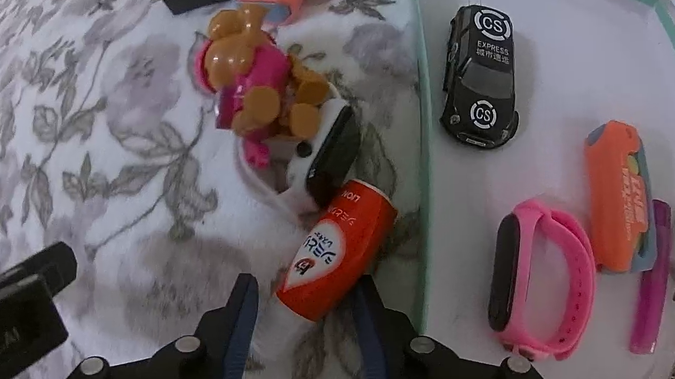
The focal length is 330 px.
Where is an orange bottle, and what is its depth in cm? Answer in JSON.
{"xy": [336, 249], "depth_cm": 11.2}
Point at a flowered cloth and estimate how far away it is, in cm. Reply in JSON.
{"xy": [84, 120], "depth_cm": 17.6}
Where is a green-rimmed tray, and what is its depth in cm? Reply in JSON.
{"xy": [463, 194], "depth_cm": 12.7}
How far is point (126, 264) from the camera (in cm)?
14.7
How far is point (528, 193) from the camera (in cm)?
12.1
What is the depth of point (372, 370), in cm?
7.9
